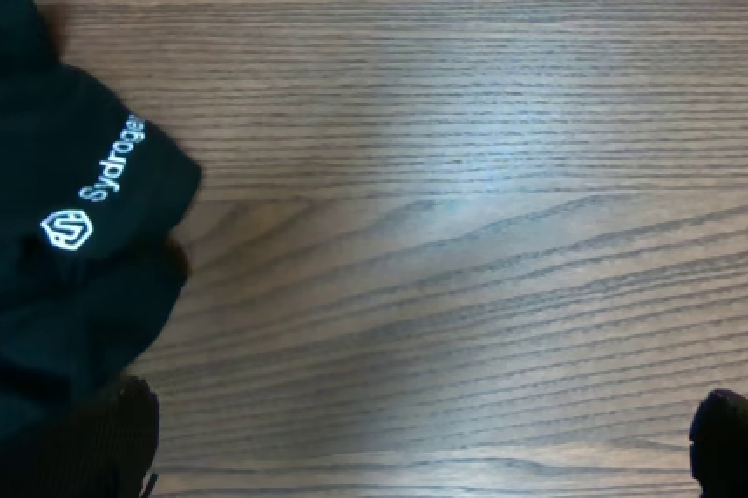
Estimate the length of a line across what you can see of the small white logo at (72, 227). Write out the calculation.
Real size ~ 1.6 cm
Opposite edges: (49, 240), (87, 219)
Size in pixels = sqrt((87 - 49)**2 + (240 - 219)**2) = 43 px
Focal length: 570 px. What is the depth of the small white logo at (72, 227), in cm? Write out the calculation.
Depth = focal length * real size / size in pixels = 570 * 1.6 / 43 = 21.2 cm
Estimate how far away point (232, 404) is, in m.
0.260
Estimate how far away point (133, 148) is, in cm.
23.2
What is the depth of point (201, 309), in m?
0.258
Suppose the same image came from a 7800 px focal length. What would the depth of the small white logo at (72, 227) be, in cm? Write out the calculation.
Depth = focal length * real size / size in pixels = 7800 * 1.6 / 43 = 290.2 cm
